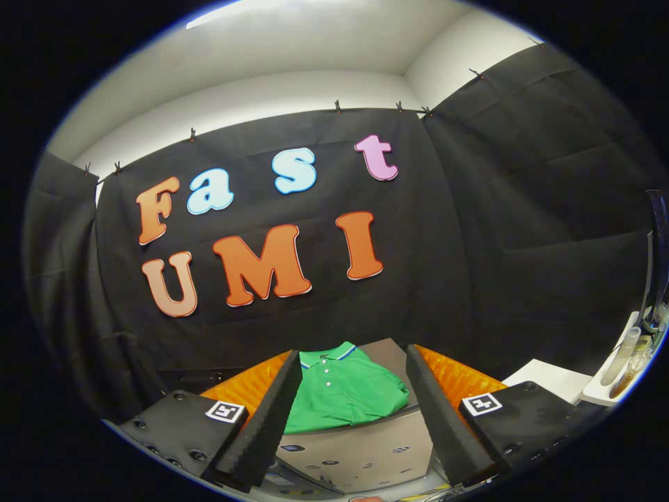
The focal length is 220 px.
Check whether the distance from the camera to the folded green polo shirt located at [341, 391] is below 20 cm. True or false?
false

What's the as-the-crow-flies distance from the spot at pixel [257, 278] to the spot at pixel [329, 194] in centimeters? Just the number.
56

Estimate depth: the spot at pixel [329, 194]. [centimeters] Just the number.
105

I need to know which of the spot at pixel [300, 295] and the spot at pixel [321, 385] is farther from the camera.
spot at pixel [300, 295]

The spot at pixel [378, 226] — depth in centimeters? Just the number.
108

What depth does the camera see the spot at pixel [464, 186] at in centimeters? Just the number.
104

